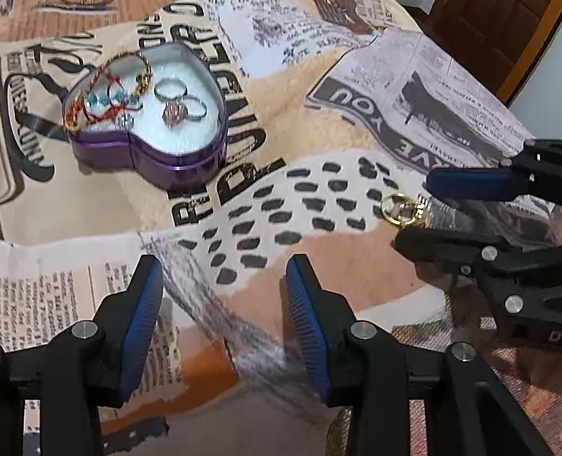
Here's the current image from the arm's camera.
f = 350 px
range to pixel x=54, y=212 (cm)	16
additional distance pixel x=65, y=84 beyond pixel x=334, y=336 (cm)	11
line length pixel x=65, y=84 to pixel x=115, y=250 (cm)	14
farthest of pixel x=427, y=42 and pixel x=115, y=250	pixel x=427, y=42
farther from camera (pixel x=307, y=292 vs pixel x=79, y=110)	pixel x=79, y=110
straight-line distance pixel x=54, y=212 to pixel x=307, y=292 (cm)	15
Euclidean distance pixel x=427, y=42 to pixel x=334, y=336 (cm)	41
